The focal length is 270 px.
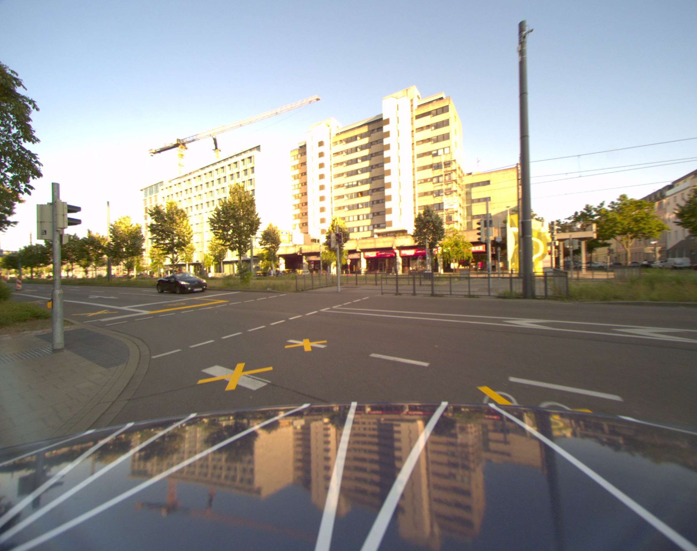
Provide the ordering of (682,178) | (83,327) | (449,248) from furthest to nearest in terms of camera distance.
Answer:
1. (682,178)
2. (449,248)
3. (83,327)

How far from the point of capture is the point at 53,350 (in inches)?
222

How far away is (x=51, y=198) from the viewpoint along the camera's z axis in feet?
18.3

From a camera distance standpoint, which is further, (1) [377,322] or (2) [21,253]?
(2) [21,253]

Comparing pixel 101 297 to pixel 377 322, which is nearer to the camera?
pixel 377 322

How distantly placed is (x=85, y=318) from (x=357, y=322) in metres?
10.4

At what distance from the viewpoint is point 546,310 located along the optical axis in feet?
26.4

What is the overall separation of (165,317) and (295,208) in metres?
68.7

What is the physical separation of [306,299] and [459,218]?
154 ft

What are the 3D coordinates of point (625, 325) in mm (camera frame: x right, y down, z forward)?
(6350, 1130, 6005)

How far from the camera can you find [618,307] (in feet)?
25.0

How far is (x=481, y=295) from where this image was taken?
1159 centimetres

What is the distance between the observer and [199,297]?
15612 mm

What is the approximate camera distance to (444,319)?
755 centimetres

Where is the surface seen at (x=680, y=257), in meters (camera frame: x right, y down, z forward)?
(53.65, -3.01, 41.93)

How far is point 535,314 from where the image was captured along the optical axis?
7.49 m

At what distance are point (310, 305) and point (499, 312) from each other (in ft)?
22.3

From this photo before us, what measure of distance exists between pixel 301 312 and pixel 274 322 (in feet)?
5.30

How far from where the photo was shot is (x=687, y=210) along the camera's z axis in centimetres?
1603

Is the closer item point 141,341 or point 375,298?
point 141,341

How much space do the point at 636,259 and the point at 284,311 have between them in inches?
3731

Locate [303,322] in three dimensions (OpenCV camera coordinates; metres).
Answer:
(-1.31, 1.38, 7.95)

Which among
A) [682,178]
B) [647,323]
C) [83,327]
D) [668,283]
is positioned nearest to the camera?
[647,323]
